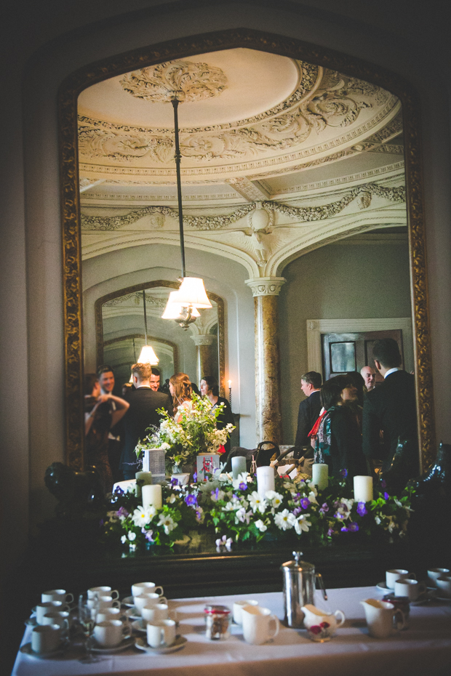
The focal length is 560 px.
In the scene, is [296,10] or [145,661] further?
[296,10]

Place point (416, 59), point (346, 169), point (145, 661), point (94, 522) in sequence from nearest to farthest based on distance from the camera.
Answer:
1. point (145, 661)
2. point (94, 522)
3. point (416, 59)
4. point (346, 169)

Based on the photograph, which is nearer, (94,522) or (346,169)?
(94,522)

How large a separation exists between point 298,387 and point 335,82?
6.17 ft

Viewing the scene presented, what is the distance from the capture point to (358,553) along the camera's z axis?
2.42 meters

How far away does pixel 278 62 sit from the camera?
3264mm

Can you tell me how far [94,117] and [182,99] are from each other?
746mm

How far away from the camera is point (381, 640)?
181 centimetres

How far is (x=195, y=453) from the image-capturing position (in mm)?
3270

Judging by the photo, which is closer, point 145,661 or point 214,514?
point 145,661

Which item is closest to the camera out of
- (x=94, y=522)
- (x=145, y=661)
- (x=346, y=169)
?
(x=145, y=661)

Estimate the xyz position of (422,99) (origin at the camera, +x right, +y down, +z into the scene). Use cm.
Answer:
(103, -126, 293)

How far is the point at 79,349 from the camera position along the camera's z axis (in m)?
2.57

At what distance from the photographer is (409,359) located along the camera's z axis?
294cm

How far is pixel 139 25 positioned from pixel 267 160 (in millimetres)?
1702

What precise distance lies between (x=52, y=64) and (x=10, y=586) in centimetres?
233

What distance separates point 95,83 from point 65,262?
904 millimetres

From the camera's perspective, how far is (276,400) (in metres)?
3.55

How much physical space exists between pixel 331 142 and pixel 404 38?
133 centimetres

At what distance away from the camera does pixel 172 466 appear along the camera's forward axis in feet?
10.5

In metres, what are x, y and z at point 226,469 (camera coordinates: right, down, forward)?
(0.01, 0.77, 3.28)

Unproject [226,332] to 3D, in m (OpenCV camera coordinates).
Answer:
(0.01, -0.03, 3.50)

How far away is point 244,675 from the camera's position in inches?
67.1
